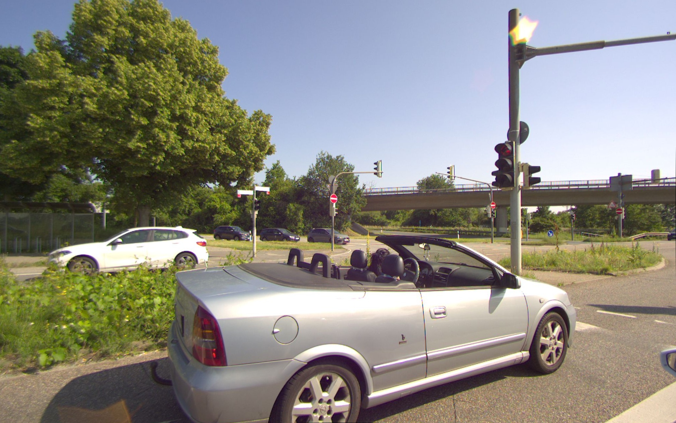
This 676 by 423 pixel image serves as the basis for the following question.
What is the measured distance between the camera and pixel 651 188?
168 feet

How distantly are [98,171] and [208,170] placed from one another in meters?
6.32

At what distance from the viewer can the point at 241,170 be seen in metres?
23.3

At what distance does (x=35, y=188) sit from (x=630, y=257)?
120 feet

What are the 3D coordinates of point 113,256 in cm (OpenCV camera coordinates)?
(-667, 118, 1018)

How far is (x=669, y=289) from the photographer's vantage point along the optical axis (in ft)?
24.2

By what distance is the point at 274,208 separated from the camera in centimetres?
4995

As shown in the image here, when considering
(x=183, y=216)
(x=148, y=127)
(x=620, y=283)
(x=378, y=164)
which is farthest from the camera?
(x=183, y=216)

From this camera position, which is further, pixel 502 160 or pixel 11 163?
pixel 11 163

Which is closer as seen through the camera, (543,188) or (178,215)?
(543,188)

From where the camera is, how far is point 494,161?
29.1 feet

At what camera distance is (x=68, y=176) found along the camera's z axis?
2950 cm

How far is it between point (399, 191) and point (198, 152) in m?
40.4

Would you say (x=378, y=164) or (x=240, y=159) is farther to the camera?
(x=378, y=164)

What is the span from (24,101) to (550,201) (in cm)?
6303

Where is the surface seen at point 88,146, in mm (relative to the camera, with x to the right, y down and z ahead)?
(-13419, -3430, 18451)

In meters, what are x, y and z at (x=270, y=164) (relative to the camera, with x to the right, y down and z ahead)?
(-11.24, -7.72, 55.91)

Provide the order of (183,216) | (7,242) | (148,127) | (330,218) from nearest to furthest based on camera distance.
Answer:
(148,127) < (7,242) < (330,218) < (183,216)

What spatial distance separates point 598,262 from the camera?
32.4ft

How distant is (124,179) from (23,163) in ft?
16.1

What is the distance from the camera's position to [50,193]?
26.9m

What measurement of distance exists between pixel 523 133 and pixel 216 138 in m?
14.5

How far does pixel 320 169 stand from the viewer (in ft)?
158
